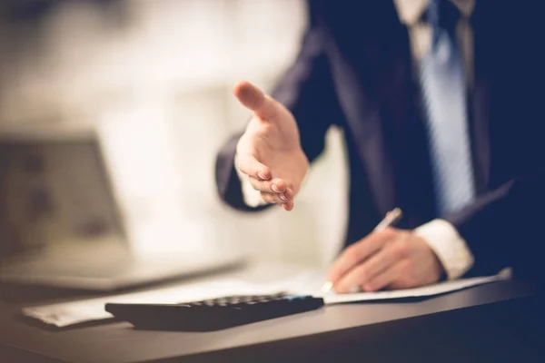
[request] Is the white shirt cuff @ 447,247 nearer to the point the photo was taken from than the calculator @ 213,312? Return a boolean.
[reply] False
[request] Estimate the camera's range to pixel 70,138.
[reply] About 128cm
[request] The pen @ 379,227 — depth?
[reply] About 93cm
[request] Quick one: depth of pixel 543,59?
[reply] About 95cm
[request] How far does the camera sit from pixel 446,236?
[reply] About 88cm
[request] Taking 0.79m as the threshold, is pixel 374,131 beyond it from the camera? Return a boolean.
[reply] True
